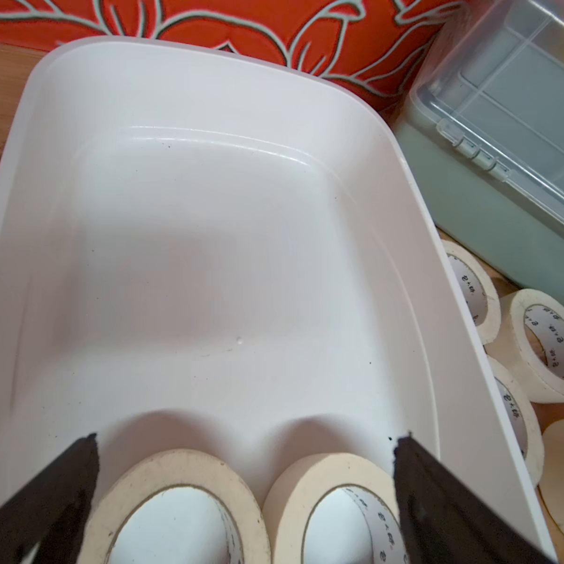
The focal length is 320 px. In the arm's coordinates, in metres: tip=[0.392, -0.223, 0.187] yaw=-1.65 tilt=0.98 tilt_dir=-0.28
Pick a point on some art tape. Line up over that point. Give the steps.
Art tape: at (563, 380)
Where the gripper would land: (183, 451)
Error right in the image ≈ 0.390 m
Error up in the image ≈ 0.058 m
Image right, in the arm's axes = (cos(yaw), sin(yaw)) = (cos(-1.65), sin(-1.65)) = (-0.079, -0.997)
Image up, in the arm's axes = (-sin(yaw), cos(yaw)) = (0.997, -0.079)
Move = error right × image right + error up × image up = 0.390 × (-0.079, -0.997) + 0.058 × (0.997, -0.079) = (0.027, -0.393) m
Target = tip + move = (0.392, -0.223) + (0.027, -0.393) = (0.419, -0.616) m
Length of the move = √(0.027² + (-0.393)²) = 0.394 m
Lined up before the move (within 0.02 m)? 0.394 ≥ 0.02, so no
